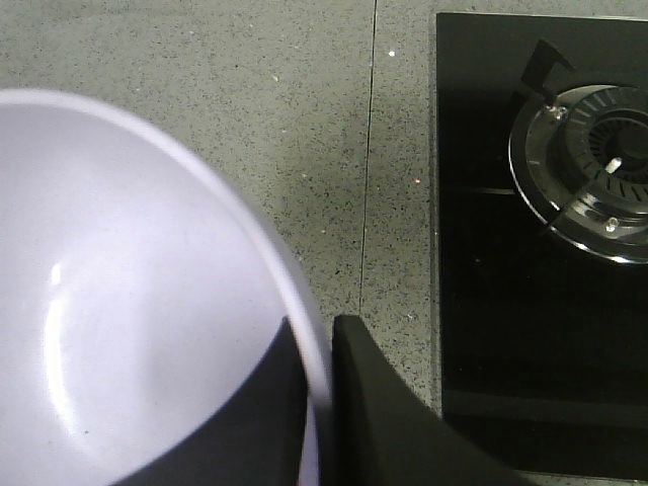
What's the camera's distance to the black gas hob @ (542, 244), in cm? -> 40.1 cm
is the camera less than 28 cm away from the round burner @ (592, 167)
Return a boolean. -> False
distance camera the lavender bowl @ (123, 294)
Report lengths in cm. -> 15.9 cm
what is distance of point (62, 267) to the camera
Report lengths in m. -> 0.161 m
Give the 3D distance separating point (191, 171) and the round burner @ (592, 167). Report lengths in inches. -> 14.3 in
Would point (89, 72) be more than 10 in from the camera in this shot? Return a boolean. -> True
